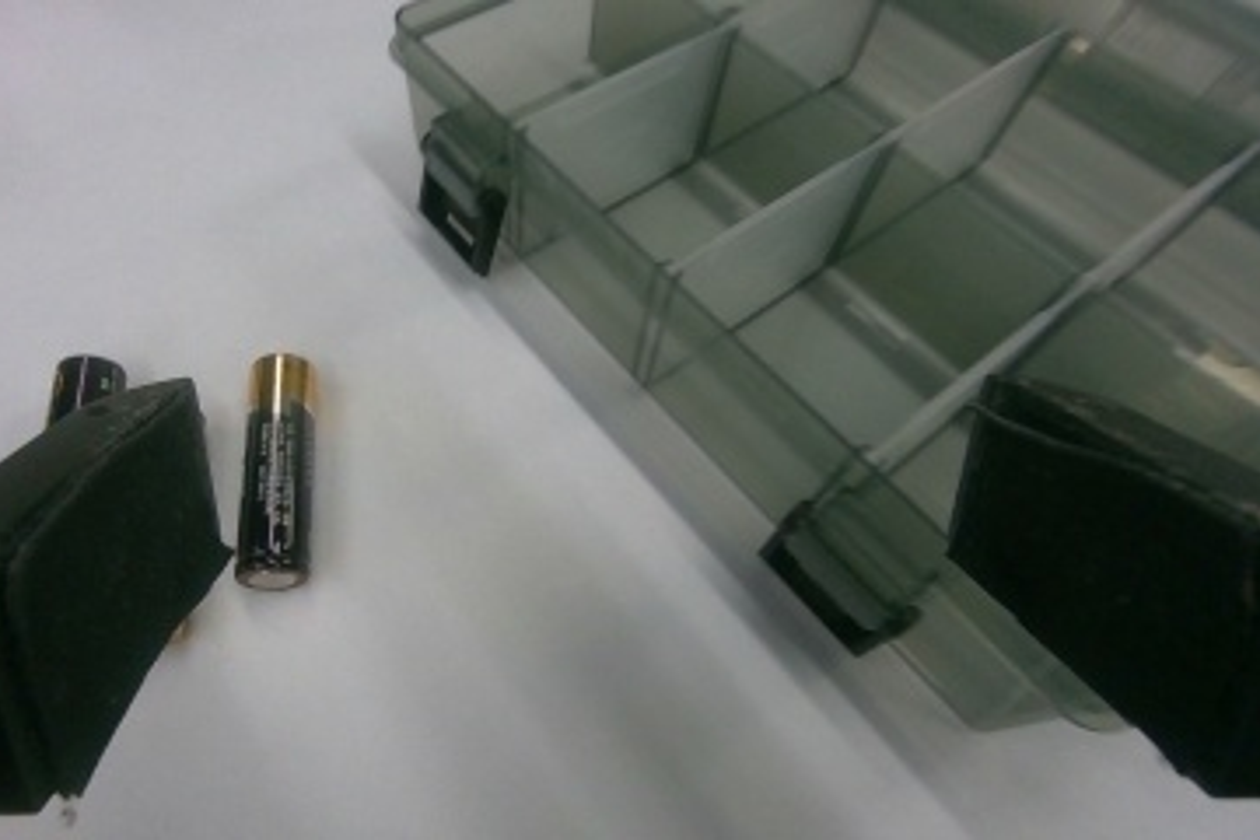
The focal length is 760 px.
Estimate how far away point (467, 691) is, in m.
0.144
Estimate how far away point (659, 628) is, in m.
0.150
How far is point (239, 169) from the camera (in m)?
0.209
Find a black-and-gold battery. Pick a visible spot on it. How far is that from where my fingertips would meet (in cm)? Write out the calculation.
Where the fingertips would meet: pixel (587, 464), depth ≈ 11.2 cm
Black-and-gold battery: pixel (274, 554), depth ≈ 14.7 cm
Forward = object depth - fingertip depth = 14.7 - 11.2 = 3.5 cm
Right of the fingertips ≈ -5.8 cm
Down from the fingertips ≈ 2.0 cm
Total distance = √(forward² + right² + down²) = √(3.5² + (-5.8)² + 2.0²) = 7.1 cm
